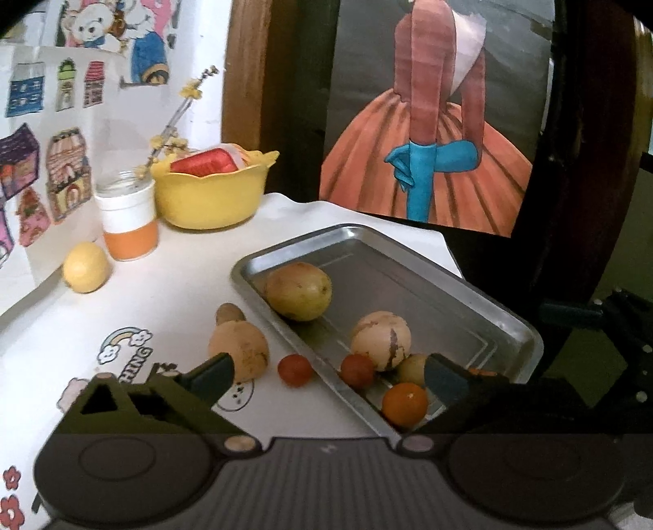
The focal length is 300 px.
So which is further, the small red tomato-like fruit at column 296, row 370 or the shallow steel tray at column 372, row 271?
That's the shallow steel tray.
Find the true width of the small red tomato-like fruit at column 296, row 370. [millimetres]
Looks like 24 millimetres.
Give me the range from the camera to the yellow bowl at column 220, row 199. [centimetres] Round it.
I'd estimate 37 centimetres.
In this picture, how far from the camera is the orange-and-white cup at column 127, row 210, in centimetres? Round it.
Around 29 centimetres.
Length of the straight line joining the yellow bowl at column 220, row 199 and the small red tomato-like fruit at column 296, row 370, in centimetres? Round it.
Close to 27 centimetres.
